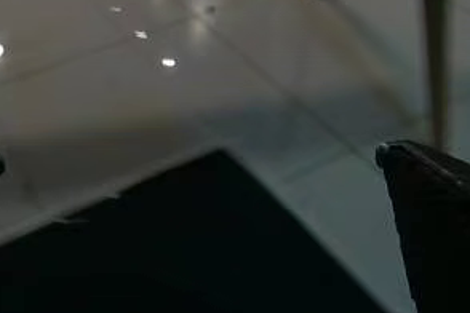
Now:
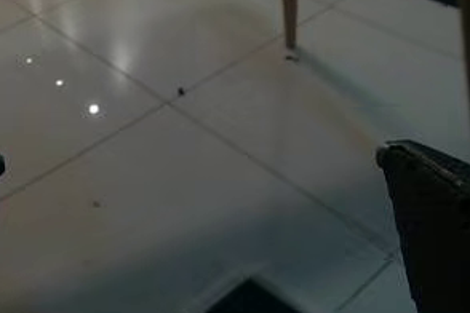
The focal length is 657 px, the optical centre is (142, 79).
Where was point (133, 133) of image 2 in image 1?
[159, 35]
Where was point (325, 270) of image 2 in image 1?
[287, 151]
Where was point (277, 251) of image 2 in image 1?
[252, 133]
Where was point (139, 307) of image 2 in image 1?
[127, 154]
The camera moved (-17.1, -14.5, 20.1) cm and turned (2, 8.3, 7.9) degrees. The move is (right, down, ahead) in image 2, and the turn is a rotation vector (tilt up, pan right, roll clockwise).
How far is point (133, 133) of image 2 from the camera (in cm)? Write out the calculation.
Same point in image 1: (159, 35)
Lens distortion: small
Corrected for the turn = (159, 35) rotated by (-2, -8.3, -7.9) degrees = (59, 62)
Disparity in x = 59 - 133 = -74 px
Pixels from centre = 59 - 142 = -83 px
Depth = (focal length * move right - pixels from centre * move ahead) / disparity = (657 * (-17.1) - (-83) * 20.1) / (-74) = (-11234.7 - (-1668.3)) / (-74) = -9566.4 / (-74) = 129.3 cm
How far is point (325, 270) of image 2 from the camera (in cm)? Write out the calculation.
Same point in image 1: (287, 151)
Lens distortion: small
Corrected for the turn = (287, 151) rotated by (-2, -8.3, -7.9) degrees = (200, 159)
Disparity in x = 200 - 325 = -125 px
Pixels from centre = 200 - 142 = 58 px
Depth = (focal length * move right - pixels from centre * move ahead) / disparity = (657 * (-17.1) - 58 * 20.1) / (-125) = (-11234.7 - 1165.8) / (-125) = -12400.5 / (-125) = 99.2 cm
